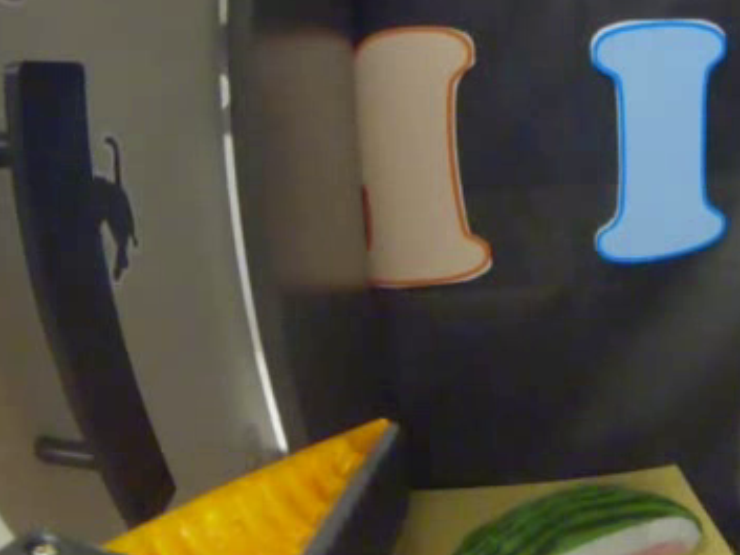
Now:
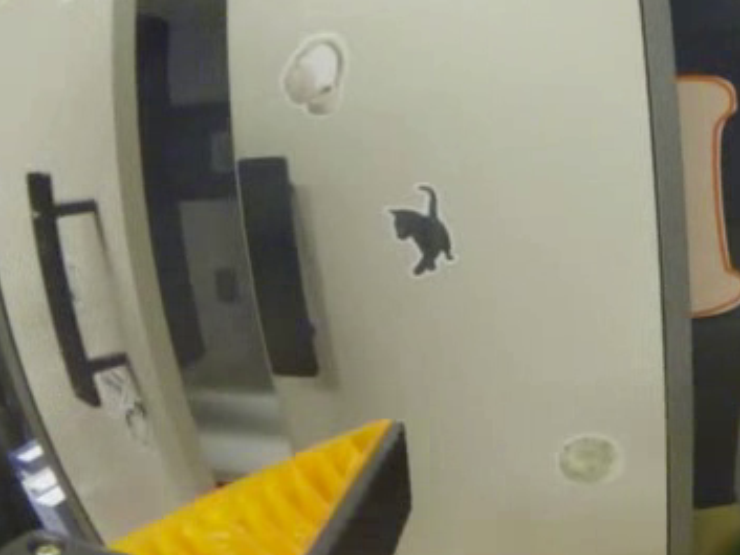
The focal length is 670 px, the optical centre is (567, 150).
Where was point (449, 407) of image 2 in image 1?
hidden
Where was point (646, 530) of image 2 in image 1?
hidden
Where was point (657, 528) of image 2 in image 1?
hidden
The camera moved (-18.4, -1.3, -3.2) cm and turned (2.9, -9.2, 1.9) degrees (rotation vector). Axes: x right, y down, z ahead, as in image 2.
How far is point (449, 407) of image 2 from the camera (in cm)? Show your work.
Same point in image 1: hidden, so can't triangulate
Depth ≈ 40.2 cm
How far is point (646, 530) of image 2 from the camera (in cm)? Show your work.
Same point in image 1: hidden, so can't triangulate
Depth ≈ 40.9 cm
